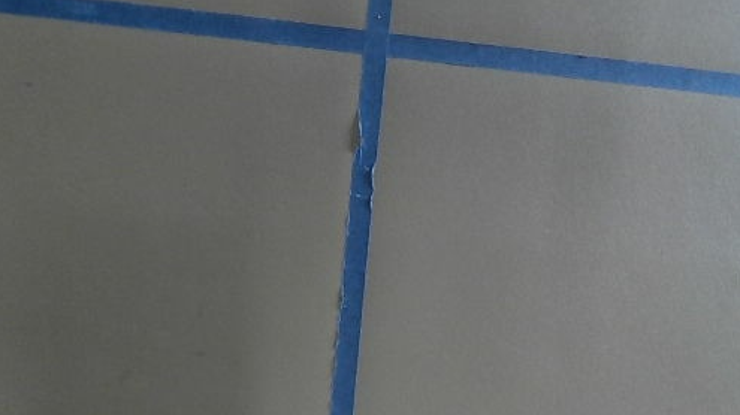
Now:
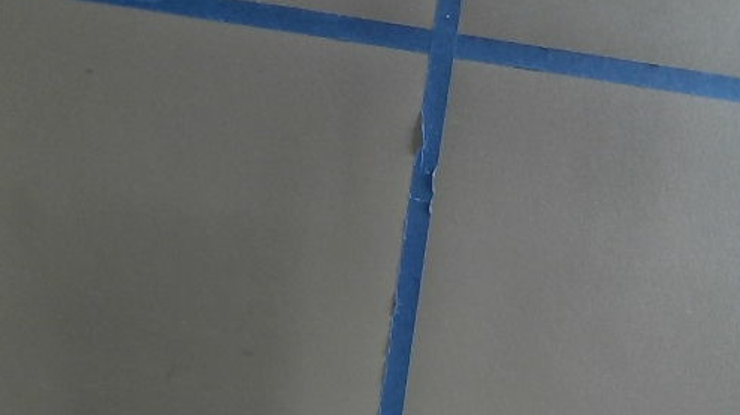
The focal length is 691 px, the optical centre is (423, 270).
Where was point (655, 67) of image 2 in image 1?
[582, 58]
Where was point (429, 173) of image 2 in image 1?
[369, 170]
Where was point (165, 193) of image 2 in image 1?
[109, 200]
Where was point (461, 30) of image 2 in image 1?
[392, 30]
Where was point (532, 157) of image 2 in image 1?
[468, 150]
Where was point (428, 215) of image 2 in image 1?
[369, 211]
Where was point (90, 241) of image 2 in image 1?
[37, 250]
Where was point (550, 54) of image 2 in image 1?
[481, 49]
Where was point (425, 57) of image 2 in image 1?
[358, 57]
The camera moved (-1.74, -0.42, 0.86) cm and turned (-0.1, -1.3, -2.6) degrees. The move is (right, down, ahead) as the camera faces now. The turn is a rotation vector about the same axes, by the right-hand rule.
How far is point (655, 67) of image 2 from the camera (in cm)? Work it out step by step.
Same point in image 1: (582, 58)
Lens distortion: small
With the camera's turn undone = (582, 58) rotated by (0.1, 1.3, 2.6) degrees = (608, 63)
Disparity in x = 608 − 655 = -47 px
Pixels from centre = 608 − 423 = 185 px
Depth = (focal length × move right − pixels from centre × move ahead) ÷ disparity = (691 × (-1.74) − 185 × 0.86) ÷ (-47) = (-1202.34 − 159.1) ÷ (-47) = -1361.44 ÷ (-47) = 29.0 cm
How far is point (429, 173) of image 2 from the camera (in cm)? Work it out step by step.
Same point in image 1: (369, 170)
Lens distortion: small
With the camera's turn undone = (369, 170) rotated by (0.1, 1.3, 2.6) degrees = (389, 167)
Disparity in x = 389 − 429 = -40 px
Pixels from centre = 389 − 423 = -34 px
Depth = (focal length × move right − pixels from centre × move ahead) ÷ disparity = (691 × (-1.74) − (-34) × 0.86) ÷ (-40) = (-1202.34 − (-29.24)) ÷ (-40) = -1173.1 ÷ (-40) = 29.3 cm
